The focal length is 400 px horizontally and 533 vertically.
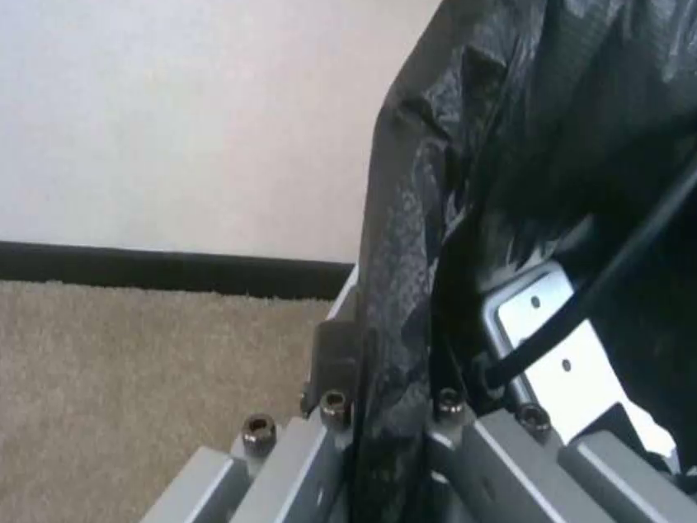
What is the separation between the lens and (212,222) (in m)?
0.521

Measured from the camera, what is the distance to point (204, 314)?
56.0 centimetres

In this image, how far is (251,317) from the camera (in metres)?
0.567

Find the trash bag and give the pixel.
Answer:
(539,126)

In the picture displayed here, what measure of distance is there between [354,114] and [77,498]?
1.411 feet

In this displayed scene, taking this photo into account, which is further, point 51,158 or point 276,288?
point 276,288

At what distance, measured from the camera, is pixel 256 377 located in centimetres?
51.6

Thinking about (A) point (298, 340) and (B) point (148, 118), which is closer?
(B) point (148, 118)

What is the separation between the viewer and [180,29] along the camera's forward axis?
383 millimetres

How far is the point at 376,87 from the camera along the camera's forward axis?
423 mm

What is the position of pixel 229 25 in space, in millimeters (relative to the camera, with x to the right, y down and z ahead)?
(-113, -168, 383)

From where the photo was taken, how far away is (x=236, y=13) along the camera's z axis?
1.234ft

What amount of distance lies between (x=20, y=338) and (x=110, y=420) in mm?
168

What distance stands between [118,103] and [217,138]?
0.104m

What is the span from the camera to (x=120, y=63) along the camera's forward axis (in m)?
0.400

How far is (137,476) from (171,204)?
0.244 meters

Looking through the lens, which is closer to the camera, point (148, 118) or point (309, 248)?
point (148, 118)

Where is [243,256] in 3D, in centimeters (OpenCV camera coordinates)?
(-14.6, -0.5, 55.5)
